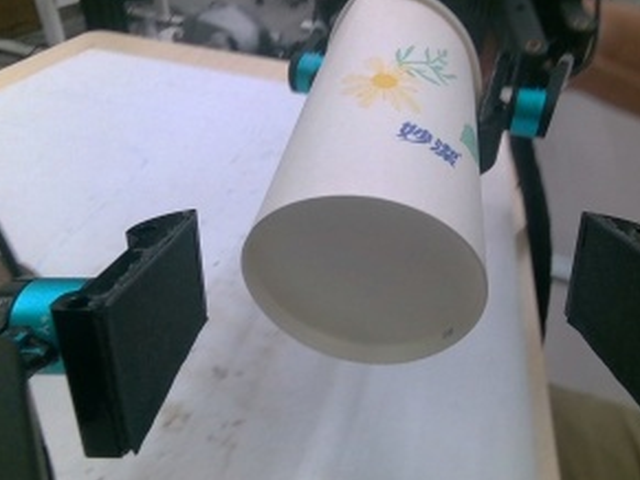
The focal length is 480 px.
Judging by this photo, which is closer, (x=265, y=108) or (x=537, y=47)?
(x=537, y=47)

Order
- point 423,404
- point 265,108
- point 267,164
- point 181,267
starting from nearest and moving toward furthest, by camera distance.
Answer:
point 181,267
point 423,404
point 267,164
point 265,108

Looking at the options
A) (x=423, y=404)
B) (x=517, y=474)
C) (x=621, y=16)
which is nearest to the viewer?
(x=517, y=474)

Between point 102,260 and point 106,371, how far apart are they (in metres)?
0.263

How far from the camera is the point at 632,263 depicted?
0.265 feet

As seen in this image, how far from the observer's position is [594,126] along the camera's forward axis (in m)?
2.056

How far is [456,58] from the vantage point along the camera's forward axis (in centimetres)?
15.2

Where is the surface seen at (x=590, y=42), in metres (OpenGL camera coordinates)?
(0.102, 0.074, -0.173)

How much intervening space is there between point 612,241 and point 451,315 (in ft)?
0.134

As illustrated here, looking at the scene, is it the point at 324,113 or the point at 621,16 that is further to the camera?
the point at 621,16

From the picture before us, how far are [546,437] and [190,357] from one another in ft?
0.618

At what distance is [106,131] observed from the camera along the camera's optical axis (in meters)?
0.439

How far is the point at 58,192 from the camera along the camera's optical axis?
36.3 cm

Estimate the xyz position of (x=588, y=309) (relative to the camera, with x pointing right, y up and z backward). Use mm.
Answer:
(54, -14, -94)

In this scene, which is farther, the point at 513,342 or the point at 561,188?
the point at 561,188

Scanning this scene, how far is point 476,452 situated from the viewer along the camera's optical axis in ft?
0.746

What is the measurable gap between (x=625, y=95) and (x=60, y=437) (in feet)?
1.228

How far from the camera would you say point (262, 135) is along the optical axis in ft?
1.491

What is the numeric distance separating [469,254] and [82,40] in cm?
67.3

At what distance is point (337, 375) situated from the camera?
10.09 inches

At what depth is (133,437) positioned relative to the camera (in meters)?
0.076

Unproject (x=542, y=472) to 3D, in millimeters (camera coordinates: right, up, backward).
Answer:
(106, -110, -221)

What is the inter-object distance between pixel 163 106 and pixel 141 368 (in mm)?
452
